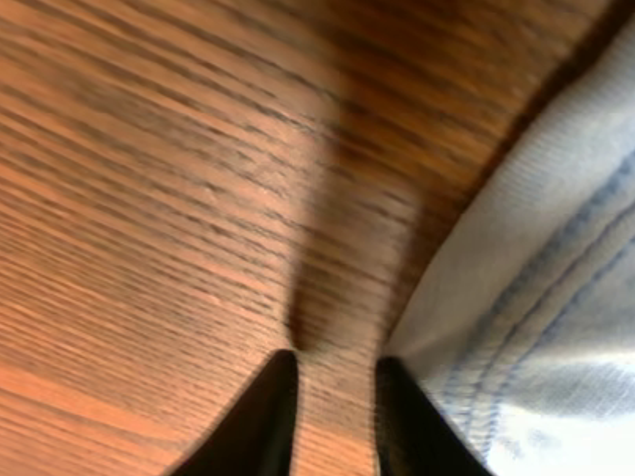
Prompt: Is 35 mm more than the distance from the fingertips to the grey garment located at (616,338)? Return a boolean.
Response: False

